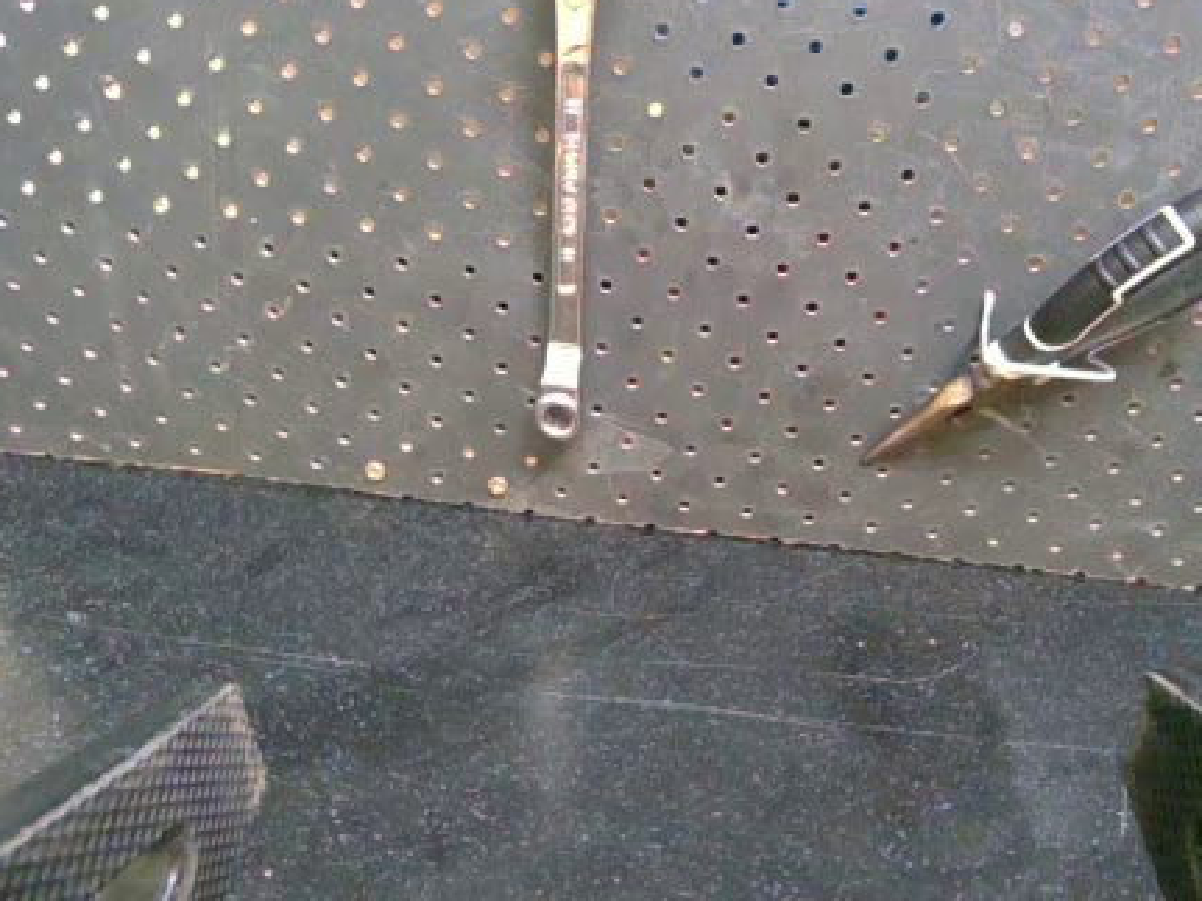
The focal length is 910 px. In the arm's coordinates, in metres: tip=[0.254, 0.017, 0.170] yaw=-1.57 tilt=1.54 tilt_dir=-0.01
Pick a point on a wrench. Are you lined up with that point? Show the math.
Wrench: at (564, 154)
Spot straight below the gripper: below the image
Offset right in the image ≈ -0.052 m
Offset up in the image ≈ 0.245 m
Image right, in the arm's axes = (cos(yaw), sin(yaw)) = (cos(-1.57), sin(-1.57)) = (0.001, -1.000)
Image up, in the arm's axes = (-sin(yaw), cos(yaw)) = (1.000, 0.001)
Move = offset right × image right + offset up × image up = -0.052 × (0.001, -1.000) + 0.245 × (1.000, 0.001) = (0.245, 0.052) m
Target = tip + move = (0.254, 0.017) + (0.245, 0.052) = (0.499, 0.069) m
Length of the move = √(0.245² + 0.052²) = 0.250 m
Lined up (within 0.02 m)? 0.250 ≥ 0.02, so no
